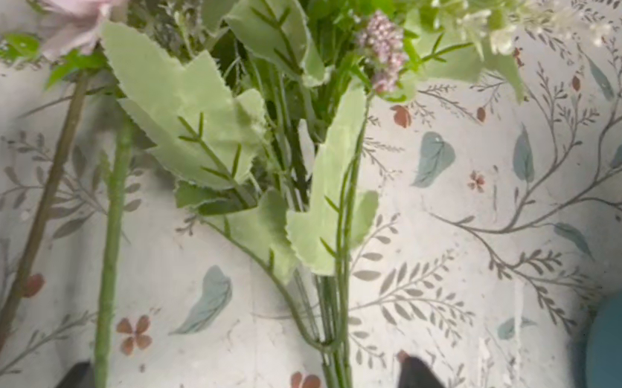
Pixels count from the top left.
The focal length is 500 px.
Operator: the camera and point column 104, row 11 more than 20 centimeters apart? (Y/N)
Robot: N
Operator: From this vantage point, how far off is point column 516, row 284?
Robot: Its depth is about 26.5 centimeters.
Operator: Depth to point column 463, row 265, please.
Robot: Somewhere near 25.3 centimeters.
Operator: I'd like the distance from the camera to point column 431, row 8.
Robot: Around 15.8 centimeters.
